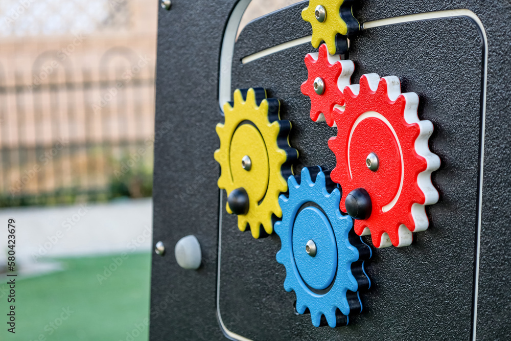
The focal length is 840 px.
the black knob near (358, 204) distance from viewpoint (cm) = 84
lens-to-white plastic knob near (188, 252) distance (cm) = 116
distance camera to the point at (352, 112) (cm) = 85
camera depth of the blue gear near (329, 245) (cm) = 90
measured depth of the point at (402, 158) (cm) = 80
